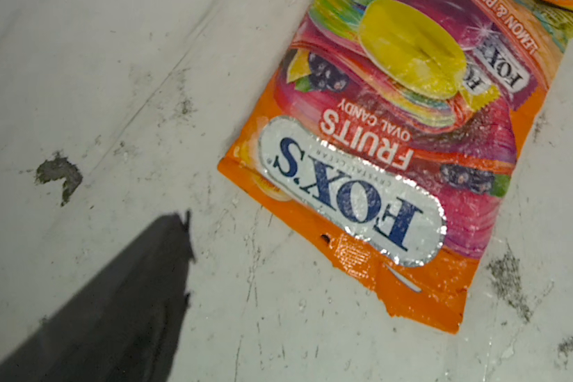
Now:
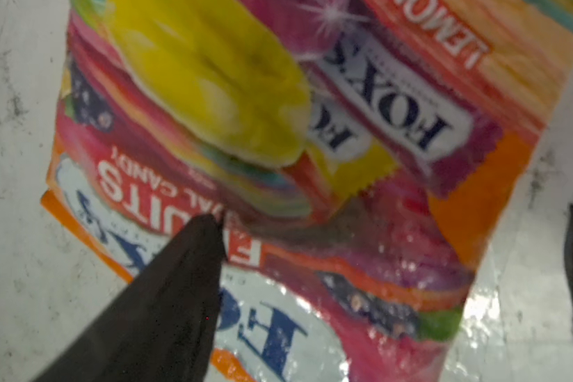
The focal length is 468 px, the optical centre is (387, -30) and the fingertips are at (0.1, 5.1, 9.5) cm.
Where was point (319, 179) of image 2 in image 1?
[463, 104]
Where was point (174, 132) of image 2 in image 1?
[390, 86]
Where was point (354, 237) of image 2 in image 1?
[468, 138]
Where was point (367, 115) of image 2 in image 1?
[491, 72]
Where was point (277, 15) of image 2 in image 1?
[458, 31]
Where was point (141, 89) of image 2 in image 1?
[375, 65]
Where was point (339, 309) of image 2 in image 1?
[447, 187]
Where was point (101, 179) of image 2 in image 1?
[322, 121]
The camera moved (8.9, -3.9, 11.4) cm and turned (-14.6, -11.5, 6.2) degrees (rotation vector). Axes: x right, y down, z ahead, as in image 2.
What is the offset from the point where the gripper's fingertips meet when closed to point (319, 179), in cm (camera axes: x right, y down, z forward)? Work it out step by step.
Same point in image 1: (463, 104)
Lens distortion: small
With the camera's turn undone = (463, 104) rotated by (14.6, 11.5, -6.2) degrees = (568, -29)
Shift in x = 568 - 319 = 249 px
Pixels from centre = 568 - 387 = 181 px
Depth = (focal length × move right - pixels from centre × move ahead) / shift = (468 × 8.9 - 181 × 11.4) / 249 = (4165.2 - 2063.4) / 249 = 2101.8 / 249 = 8.4 cm
Right of the camera ≈ -1.2 cm
Down from the camera ≈ 3.5 cm
From the fingertips = (right, down, depth) - fingertips = (-1.2, 3.5, 8.4) - (0.1, 5.1, 9.5) = (-1.3, -1.6, -1.1) cm
If I closed now, would that point be between the fingertips? no
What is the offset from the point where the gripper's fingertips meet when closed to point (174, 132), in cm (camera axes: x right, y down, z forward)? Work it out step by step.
Same point in image 1: (390, 86)
Lens distortion: small
With the camera's turn undone = (390, 86) rotated by (14.6, 11.5, -6.2) degrees = (490, -41)
Shift in x = 490 - 174 = 316 px
Pixels from centre = 490 - 387 = 103 px
Depth = (focal length × move right - pixels from centre × move ahead) / shift = (468 × 8.9 - 103 × 11.4) / 316 = (4165.2 - 1174.2) / 316 = 2991 / 316 = 9.5 cm
Right of the camera ≈ -4.3 cm
Down from the camera ≈ 3.1 cm
From the fingertips = (right, down, depth) - fingertips = (-4.3, 3.1, 9.5) - (0.1, 5.1, 9.5) = (-4.4, -2.0, 0.0) cm
If I closed now, would that point be between the fingertips? maybe
